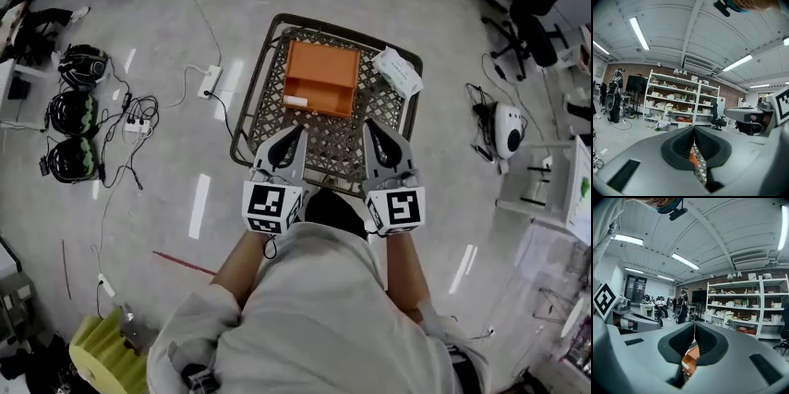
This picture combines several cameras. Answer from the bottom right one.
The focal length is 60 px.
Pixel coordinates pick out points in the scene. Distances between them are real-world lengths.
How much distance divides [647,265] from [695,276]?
3.33m

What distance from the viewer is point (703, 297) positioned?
296.2 cm

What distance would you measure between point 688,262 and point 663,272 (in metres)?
2.71

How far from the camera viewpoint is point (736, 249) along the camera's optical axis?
1225mm

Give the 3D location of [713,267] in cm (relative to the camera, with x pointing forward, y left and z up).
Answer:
(263.8, -116.5, 147.1)

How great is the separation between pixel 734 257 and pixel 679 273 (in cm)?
341.7

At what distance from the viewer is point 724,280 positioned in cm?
256.4

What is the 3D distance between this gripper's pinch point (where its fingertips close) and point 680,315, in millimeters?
2528

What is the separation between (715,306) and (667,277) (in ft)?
12.50

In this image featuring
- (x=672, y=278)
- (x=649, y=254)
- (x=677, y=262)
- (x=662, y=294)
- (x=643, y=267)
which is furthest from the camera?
(x=662, y=294)

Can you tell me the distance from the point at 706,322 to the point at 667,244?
351.6 cm

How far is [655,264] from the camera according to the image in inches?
112.02

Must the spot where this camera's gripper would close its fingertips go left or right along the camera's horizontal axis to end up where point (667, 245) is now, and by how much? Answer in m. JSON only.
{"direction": "left", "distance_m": 0.857}

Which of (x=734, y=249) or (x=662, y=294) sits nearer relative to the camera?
(x=734, y=249)

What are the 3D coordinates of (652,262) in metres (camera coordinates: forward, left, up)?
(2.669, 2.212, 1.844)

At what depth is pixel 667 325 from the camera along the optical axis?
2.14 metres

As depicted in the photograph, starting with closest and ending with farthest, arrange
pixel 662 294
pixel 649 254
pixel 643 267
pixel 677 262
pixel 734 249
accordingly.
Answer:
pixel 734 249 < pixel 649 254 < pixel 677 262 < pixel 643 267 < pixel 662 294

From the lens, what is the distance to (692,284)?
4388 mm

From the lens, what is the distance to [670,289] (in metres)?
5.94

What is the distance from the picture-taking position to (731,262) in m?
1.72

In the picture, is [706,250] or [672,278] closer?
[706,250]

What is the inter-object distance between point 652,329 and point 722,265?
308.9 cm

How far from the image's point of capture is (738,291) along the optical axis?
6.336ft

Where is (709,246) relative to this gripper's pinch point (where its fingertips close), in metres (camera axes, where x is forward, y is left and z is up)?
(1.362, -0.592, 1.667)

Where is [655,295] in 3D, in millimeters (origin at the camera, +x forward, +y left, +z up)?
(4995, 3329, -5)

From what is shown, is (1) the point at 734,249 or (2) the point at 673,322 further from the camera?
(2) the point at 673,322

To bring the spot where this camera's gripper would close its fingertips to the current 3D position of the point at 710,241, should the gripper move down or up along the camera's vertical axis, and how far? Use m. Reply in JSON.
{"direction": "up", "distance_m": 1.684}
